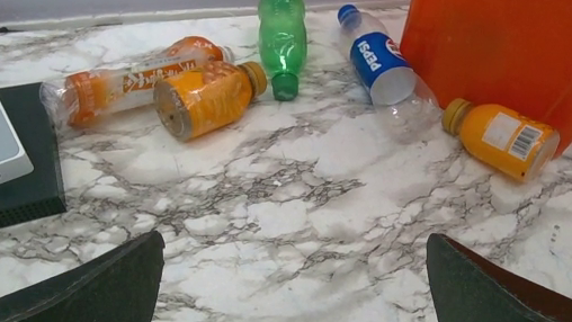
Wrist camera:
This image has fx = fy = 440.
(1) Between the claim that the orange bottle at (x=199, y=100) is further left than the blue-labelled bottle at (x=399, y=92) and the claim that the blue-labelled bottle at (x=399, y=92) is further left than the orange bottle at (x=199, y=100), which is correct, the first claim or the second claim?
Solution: the first claim
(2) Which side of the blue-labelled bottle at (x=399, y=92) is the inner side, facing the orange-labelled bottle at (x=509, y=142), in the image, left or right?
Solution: right
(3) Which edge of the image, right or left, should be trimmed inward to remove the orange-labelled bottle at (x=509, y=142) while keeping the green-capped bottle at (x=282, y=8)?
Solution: right
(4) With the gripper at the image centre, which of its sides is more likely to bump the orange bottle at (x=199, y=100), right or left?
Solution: left
